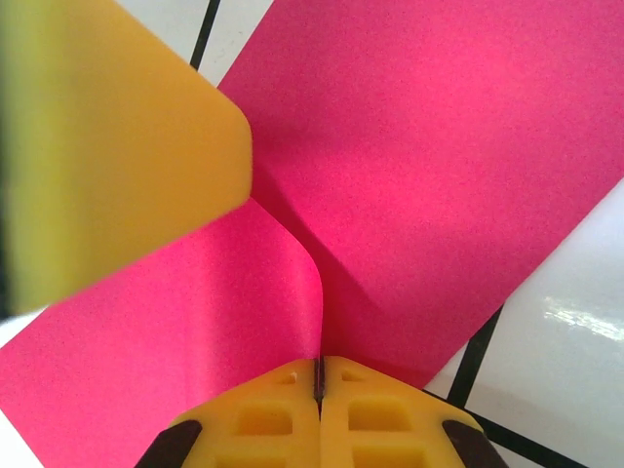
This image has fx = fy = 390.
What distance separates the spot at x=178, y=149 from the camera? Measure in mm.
49 mm
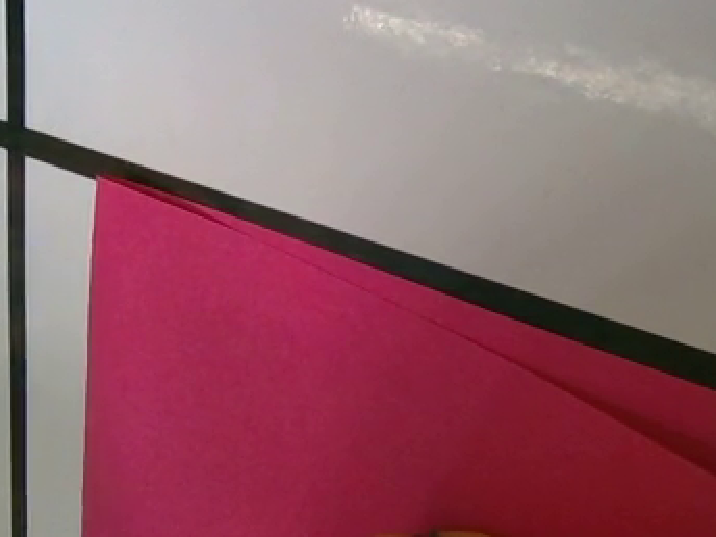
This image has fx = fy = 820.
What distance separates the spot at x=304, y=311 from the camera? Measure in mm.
95 mm
